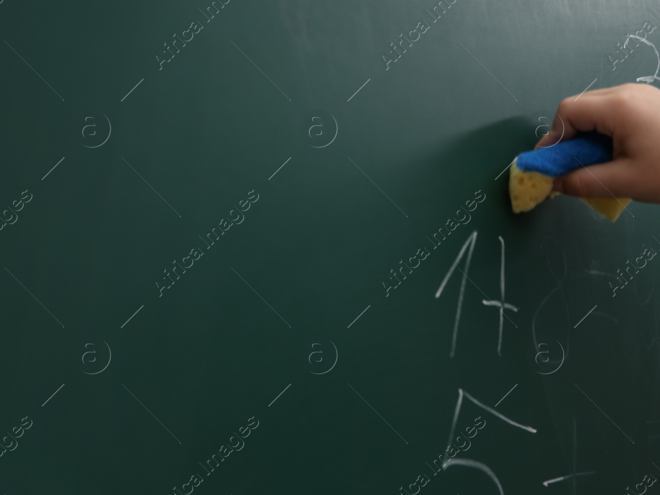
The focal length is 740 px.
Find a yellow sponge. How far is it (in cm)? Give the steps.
Location: (541, 189)
Edges: (509, 184), (623, 210)
Span in the image = sqrt((623 - 509)**2 + (210 - 184)**2) = 117 px
Physical span ~ 8.1 cm
Depth = focal length * physical span / span in the image = 740 * 8.1 / 117 = 51.2 cm
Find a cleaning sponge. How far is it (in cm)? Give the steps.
Location: (558, 165)
Edges: (510, 180), (610, 160)
Span in the image = sqrt((610 - 510)**2 + (180 - 160)**2) = 102 px
Physical span ~ 6.9 cm
Depth = focal length * physical span / span in the image = 740 * 6.9 / 102 = 50.1 cm
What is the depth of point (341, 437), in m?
0.490
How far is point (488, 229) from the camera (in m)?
0.531
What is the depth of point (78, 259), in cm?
44.0
